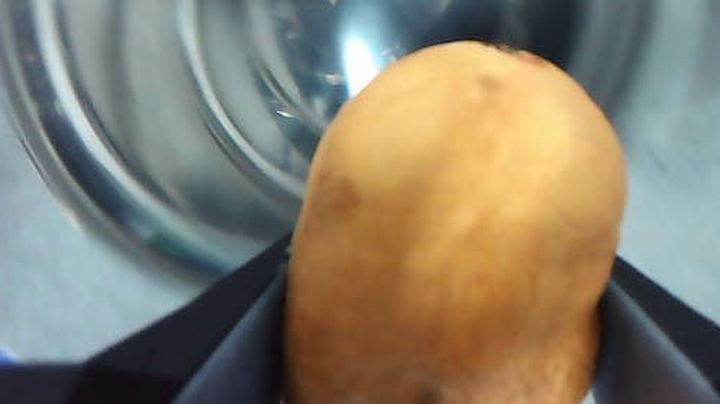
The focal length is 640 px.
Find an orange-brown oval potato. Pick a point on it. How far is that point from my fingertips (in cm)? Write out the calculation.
Where the fingertips would meet: pixel (447, 247), depth ≈ 13.4 cm
Orange-brown oval potato: pixel (457, 231), depth ≈ 8.8 cm
Forward = object depth − fingertip depth = 8.8 − 13.4 = -4.6 cm
Right of the fingertips ≈ 0.1 cm
Down from the fingertips ≈ -1.1 cm
Straight-line distance = √(forward² + right² + down²) = √((-4.6)² + 0.1² + (-1.1)²) = 4.7 cm
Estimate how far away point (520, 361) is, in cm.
9.3
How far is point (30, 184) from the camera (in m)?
0.390
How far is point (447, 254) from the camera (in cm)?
8.8
